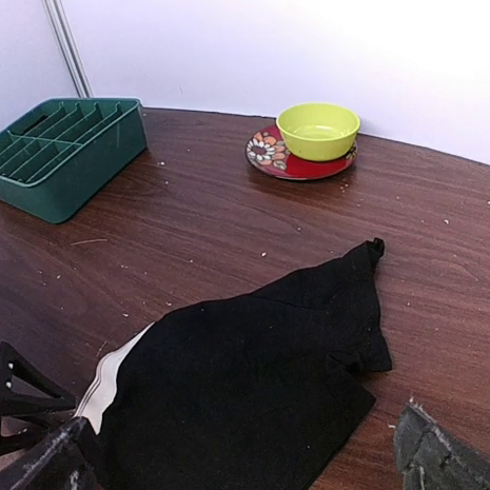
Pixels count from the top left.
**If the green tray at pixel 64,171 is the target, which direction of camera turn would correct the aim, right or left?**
left

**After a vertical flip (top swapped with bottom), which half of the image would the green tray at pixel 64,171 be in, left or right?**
left

